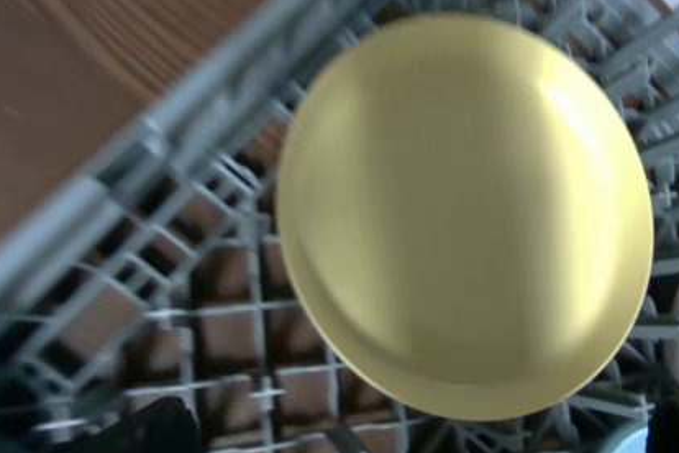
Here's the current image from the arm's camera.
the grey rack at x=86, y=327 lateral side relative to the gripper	left
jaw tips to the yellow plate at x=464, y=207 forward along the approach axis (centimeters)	17
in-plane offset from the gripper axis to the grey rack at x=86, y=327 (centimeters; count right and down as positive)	(-17, 9)
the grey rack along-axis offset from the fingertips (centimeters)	16
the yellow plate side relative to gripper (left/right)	right
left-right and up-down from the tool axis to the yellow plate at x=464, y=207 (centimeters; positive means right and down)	(2, 3)
